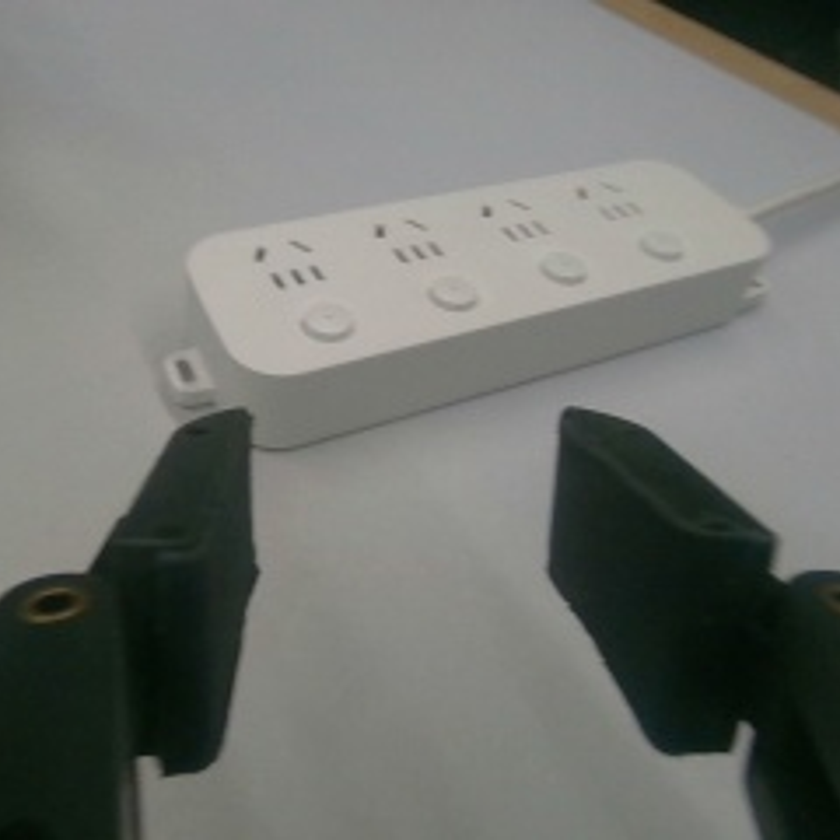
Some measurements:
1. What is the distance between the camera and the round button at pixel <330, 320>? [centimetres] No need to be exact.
about 22cm
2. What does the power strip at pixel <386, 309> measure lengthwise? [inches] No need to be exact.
about 8in
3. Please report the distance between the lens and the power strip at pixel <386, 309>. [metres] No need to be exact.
about 0.22m
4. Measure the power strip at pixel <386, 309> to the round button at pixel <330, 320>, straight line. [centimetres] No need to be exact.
about 2cm
